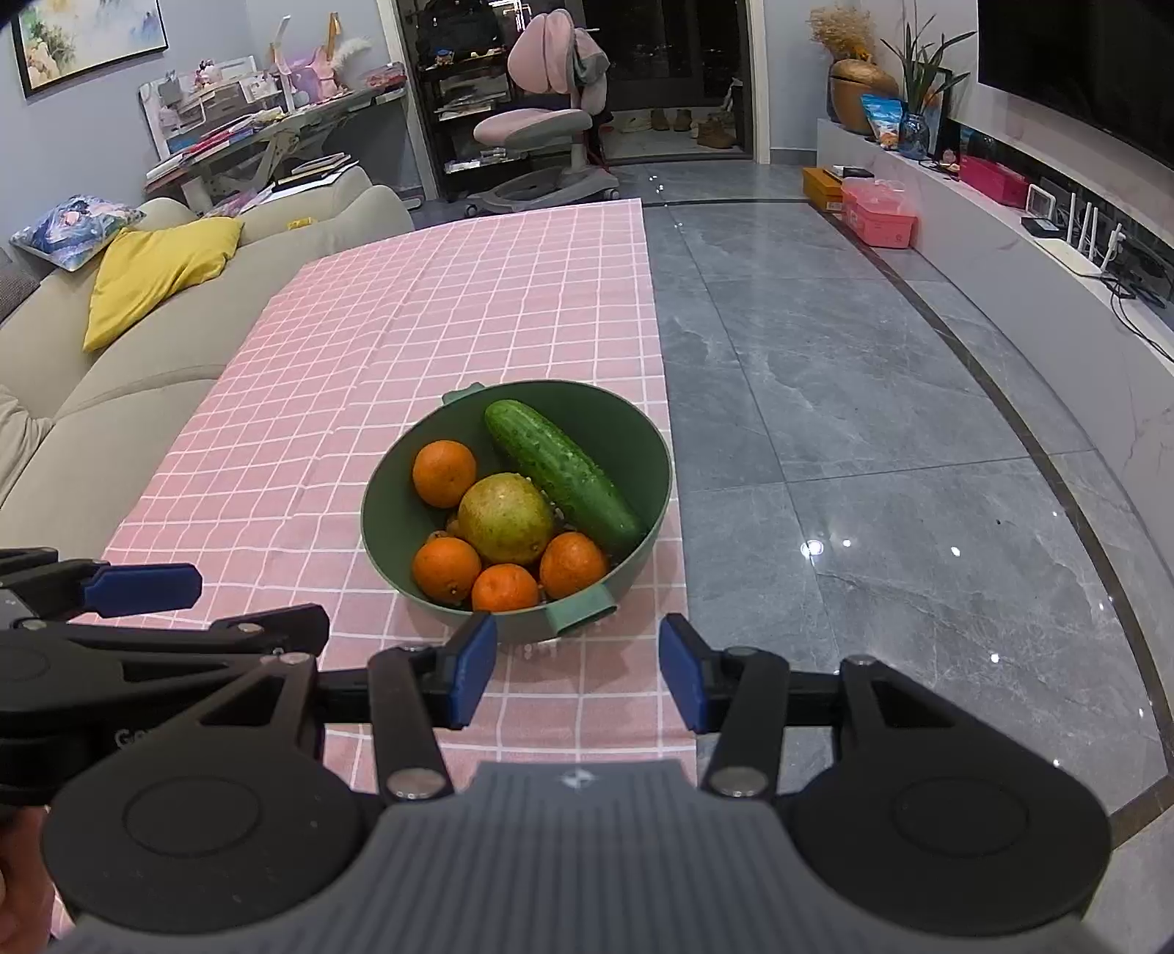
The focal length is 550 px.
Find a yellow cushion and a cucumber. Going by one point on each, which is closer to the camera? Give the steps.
Yellow cushion: pixel (144, 269), depth ≈ 99.4 cm
Cucumber: pixel (544, 455), depth ≈ 36.3 cm
Depths: 36.3 < 99.4
Answer: cucumber
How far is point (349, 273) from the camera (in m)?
0.863
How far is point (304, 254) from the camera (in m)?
1.049
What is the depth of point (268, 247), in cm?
109.6
